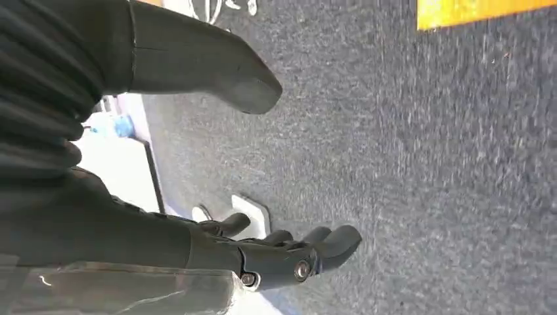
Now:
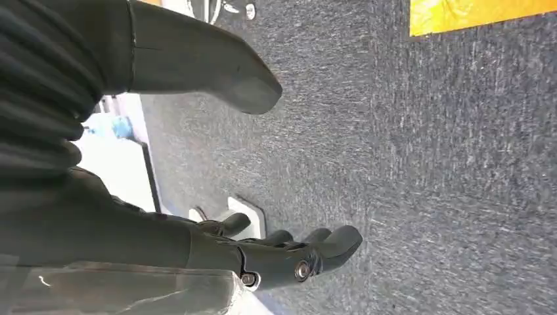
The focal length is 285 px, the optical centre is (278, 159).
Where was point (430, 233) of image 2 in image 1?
[439, 230]
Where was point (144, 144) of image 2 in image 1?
[146, 143]
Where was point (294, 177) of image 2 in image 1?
[299, 174]
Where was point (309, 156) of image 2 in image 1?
[313, 153]
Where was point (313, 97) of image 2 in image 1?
[318, 93]
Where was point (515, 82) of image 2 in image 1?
[528, 76]
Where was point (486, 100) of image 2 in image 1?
[497, 94]
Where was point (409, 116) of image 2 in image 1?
[417, 112]
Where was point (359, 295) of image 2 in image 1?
[366, 292]
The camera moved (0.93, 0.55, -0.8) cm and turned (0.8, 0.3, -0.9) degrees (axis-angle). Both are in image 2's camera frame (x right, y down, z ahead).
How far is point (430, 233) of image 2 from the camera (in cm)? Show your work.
Same point in image 1: (439, 230)
Lens distortion: small
With the camera's turn undone = (439, 230) rotated by (-0.8, -0.3, 0.9) degrees = (436, 237)
Disparity in x = 436 - 430 = 6 px, too small to triangulate
Estimated depth ≈ 60.4 cm
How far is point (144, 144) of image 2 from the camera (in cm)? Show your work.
Same point in image 1: (146, 143)
Lens distortion: small
With the camera's turn undone = (146, 143) rotated by (-0.8, -0.3, 0.9) degrees = (145, 145)
Disparity in x = 145 - 144 = 1 px, too small to triangulate
Estimated depth ≈ 275.1 cm
